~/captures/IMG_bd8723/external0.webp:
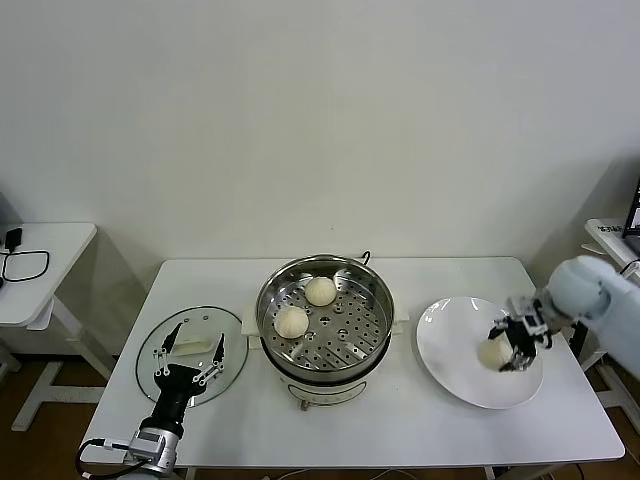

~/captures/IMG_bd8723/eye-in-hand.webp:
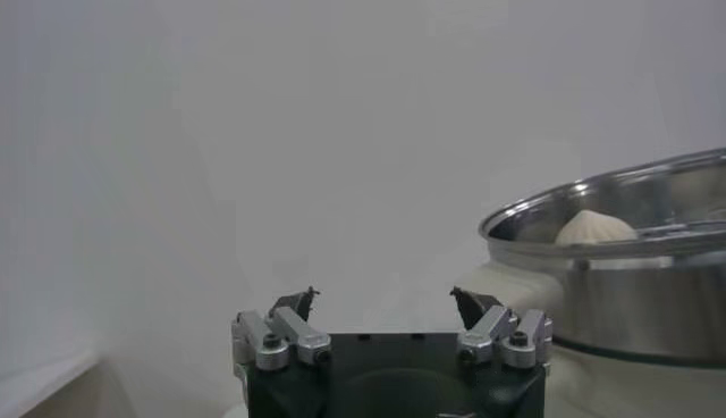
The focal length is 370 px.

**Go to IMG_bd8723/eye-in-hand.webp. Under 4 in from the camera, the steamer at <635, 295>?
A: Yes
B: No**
B

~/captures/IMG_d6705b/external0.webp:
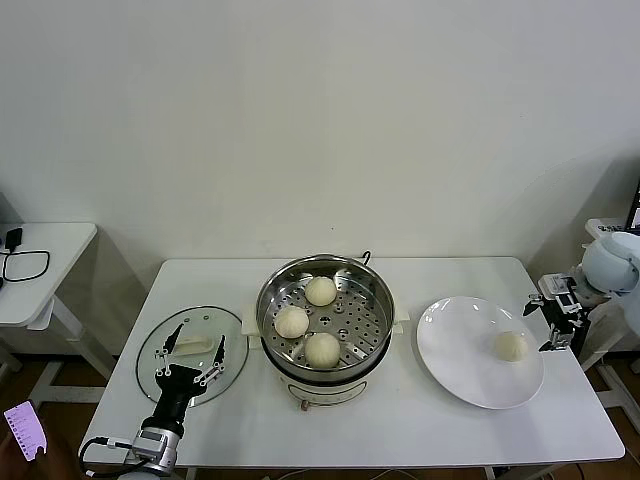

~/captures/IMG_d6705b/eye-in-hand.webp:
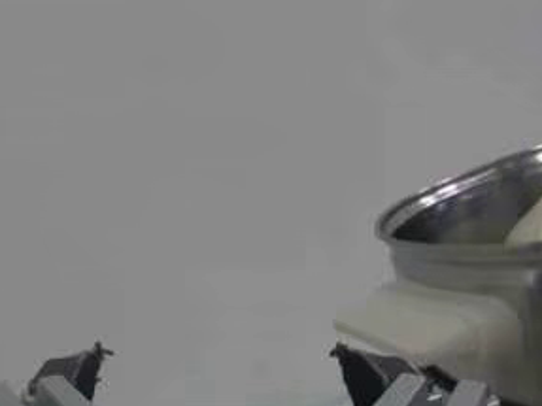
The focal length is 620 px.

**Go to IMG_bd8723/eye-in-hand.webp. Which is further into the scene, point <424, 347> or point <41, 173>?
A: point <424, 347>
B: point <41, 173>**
B

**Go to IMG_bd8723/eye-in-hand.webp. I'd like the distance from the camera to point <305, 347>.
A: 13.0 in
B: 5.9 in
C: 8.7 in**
B

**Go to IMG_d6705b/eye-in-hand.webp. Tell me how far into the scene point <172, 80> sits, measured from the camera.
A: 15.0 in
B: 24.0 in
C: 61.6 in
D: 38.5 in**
B

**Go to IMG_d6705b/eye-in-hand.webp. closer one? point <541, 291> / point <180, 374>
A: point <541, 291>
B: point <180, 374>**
A

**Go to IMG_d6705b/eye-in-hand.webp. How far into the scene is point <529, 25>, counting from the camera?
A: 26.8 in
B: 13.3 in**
A

